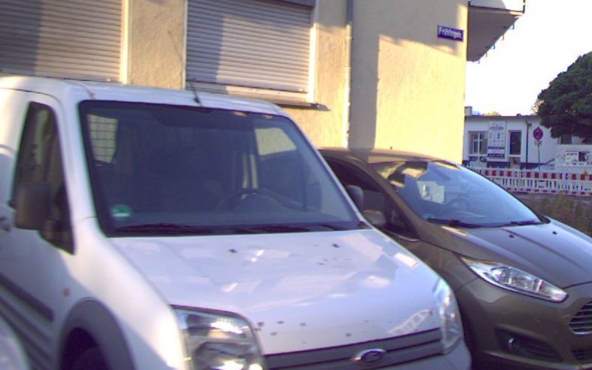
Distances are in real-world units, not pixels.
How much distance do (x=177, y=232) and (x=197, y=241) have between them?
0.34ft

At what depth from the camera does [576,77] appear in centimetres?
3535

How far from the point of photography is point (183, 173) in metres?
4.93

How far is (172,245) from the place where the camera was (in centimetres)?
319

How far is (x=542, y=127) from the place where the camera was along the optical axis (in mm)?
35656

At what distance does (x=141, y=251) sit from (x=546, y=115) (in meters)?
37.8

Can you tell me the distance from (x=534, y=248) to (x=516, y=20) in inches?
412

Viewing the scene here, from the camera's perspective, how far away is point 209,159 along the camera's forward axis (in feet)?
16.8

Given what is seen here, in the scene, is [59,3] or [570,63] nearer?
[59,3]

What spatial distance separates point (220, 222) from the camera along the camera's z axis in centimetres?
363

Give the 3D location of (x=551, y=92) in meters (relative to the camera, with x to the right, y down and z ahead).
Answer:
(13.34, -4.66, 36.81)

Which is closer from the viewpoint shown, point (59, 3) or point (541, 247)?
point (541, 247)

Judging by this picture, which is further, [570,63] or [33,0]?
[570,63]

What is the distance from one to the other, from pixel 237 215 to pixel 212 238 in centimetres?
47

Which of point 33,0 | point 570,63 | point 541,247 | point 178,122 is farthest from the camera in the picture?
point 570,63

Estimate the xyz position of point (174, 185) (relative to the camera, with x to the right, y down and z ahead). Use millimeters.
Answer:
(-793, 0, 4940)

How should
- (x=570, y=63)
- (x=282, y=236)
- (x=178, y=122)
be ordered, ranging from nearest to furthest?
1. (x=282, y=236)
2. (x=178, y=122)
3. (x=570, y=63)

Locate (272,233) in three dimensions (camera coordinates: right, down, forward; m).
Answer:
(-0.10, 0.22, 3.56)

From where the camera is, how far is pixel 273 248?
3.36 metres

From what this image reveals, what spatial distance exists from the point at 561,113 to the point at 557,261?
34.0 m

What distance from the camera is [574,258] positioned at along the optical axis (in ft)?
14.6

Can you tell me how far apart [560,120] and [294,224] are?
1395 inches

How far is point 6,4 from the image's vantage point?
26.5ft
